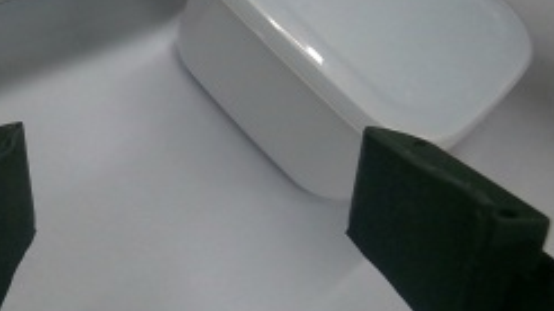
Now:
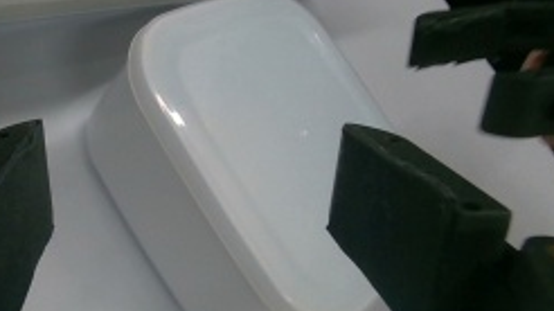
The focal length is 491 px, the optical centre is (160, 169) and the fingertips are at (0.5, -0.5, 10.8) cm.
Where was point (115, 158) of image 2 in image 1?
[207, 57]
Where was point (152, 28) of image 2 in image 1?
out of view
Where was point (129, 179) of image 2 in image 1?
[223, 72]
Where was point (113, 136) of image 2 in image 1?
[203, 35]
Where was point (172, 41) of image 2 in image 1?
out of view
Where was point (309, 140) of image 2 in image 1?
out of view
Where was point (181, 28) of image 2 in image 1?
out of view
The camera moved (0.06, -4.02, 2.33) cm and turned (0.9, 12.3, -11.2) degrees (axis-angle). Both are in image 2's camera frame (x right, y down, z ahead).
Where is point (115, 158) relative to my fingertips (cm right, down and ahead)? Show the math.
In image 1: (207, 57)
Lens distortion: small
Without the rotation = (207, 57) rotated by (-0.9, -12.3, 11.2) degrees = (122, 66)
Shift in y = 66 - 158 = -92 px
Pixels from centre = 66 - 169 = -103 px
Depth = (focal length * move down - pixels from centre * move ahead) / shift = (491 * (-4.02) - (-103) * 2.33) / (-92) = (-1973.82 - (-239.99)) / (-92) = -1733.83 / (-92) = 18.8 cm
Right of the camera = (x - centre x) * depth / focal length = (115 - 160) * 18.8 / 491 = -1.7 cm
Down from the camera = (y - centre y) * depth / focal length = (158 - 169) * 18.8 / 491 = -0.4 cm
From the fingertips = (right, down, depth) - fingertips = (-1.7, -0.4, 18.8) - (0.5, -0.5, 10.8) = (-2.2, 0.1, 8.0) cm
Would closing now pinch that exact spot? no
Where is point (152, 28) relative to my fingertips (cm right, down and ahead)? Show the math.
In image 1: out of view, so can't triangulate
Depth by eye ≈ 16.6 cm
Right of the camera = (x - centre x) * depth / focal length = (152 - 160) * 16.6 / 491 = -0.3 cm
Down from the camera = (y - centre y) * depth / focal length = (28 - 169) * 16.6 / 491 = -4.8 cm
From the fingertips = (right, down, depth) - fingertips = (-0.3, -4.8, 16.6) - (0.5, -0.5, 10.8) = (-0.8, -4.3, 5.8) cm
Would closing now pinch that exact spot? no
